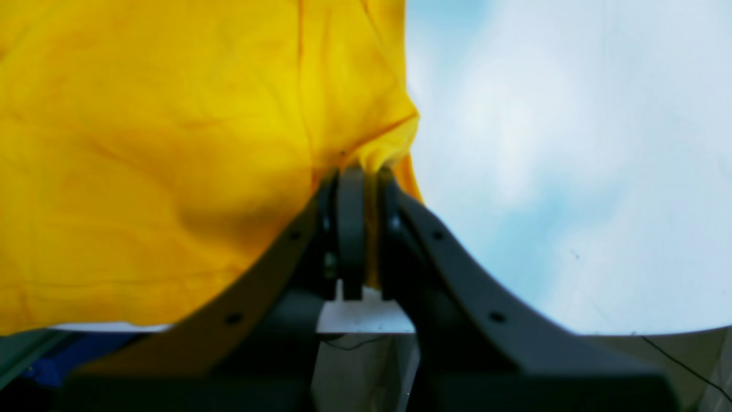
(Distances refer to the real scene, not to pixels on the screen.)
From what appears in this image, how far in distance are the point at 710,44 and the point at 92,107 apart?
279 mm

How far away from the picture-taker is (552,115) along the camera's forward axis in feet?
0.468

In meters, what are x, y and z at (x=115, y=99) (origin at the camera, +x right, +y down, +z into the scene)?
(-0.110, -0.047, 0.137)

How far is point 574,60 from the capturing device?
5.45 inches

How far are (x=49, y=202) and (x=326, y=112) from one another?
0.136 metres

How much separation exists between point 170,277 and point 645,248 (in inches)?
9.35

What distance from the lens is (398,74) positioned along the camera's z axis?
0.429ft

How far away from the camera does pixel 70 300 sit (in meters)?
0.149

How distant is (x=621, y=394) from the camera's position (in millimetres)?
37

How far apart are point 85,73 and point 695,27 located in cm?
27.2

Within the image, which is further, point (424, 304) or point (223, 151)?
point (223, 151)

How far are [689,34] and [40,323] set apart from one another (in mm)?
336

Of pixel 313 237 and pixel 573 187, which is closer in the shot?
pixel 313 237

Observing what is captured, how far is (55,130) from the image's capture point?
5.47 inches

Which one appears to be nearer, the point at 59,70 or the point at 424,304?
the point at 424,304

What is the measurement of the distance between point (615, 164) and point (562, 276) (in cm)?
5.9

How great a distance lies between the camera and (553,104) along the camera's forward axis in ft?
0.465

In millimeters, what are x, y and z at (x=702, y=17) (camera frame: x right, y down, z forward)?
(150, -85, 136)

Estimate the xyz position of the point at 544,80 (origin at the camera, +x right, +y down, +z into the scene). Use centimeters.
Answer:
(7.9, -5.6, 14.0)

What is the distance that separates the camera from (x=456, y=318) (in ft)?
0.216

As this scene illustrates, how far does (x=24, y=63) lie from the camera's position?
132 mm
